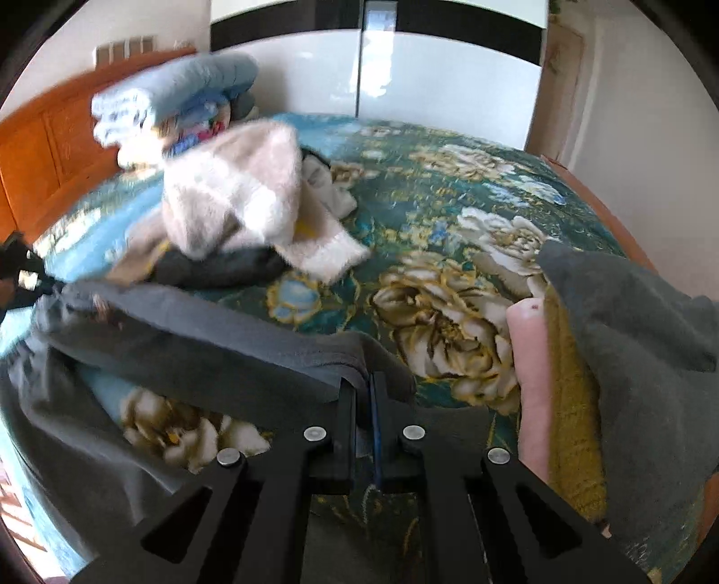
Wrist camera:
Input: Checking: how far is the spot at pixel (581, 268) from my camera right now? Use centimeters. Return JSON.
Output: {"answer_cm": 13.9}
Input: Checking: how far is the spot at pixel (325, 307) from my camera right now? Use centimeters. Return JSON.
Output: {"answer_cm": 29.9}
Input: Checking: how far is the spot at pixel (393, 91) from my camera right now? Use centimeters. Return JSON.
Output: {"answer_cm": 122.7}
Input: Checking: how far is the spot at pixel (194, 122) from my camera right now? Use centimeters. Return JSON.
Output: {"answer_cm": 81.6}
Input: Checking: how far is the spot at pixel (237, 178) from my camera right now? Use centimeters. Return JSON.
Output: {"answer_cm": 31.2}
Input: Checking: how far is the spot at pixel (454, 325) from my camera right now? Use centimeters. Return JSON.
Output: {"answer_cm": 28.7}
